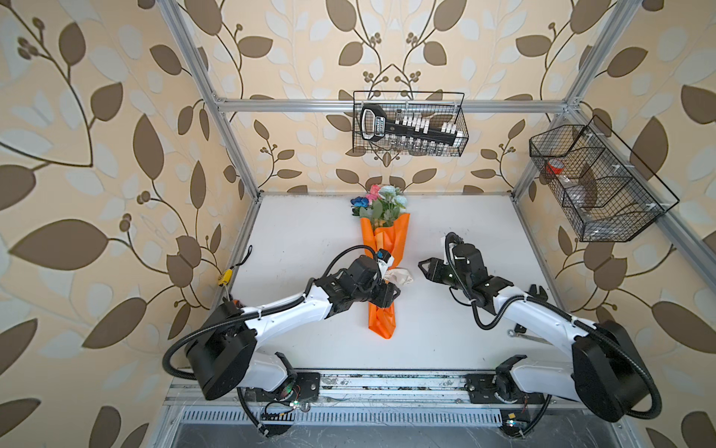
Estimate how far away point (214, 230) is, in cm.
97.8
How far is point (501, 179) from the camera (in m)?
1.206
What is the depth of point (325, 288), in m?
0.601
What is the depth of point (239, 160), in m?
1.115
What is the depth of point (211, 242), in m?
0.951
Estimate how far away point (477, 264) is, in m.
0.664
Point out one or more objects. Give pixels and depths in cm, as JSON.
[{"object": "yellow tape measure", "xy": [225, 279], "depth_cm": 97.5}]
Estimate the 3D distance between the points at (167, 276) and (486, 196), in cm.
121.2
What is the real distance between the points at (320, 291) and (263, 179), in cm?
78.8
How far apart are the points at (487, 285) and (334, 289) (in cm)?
35.6
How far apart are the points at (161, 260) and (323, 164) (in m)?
0.651
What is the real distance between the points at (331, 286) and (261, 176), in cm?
78.9
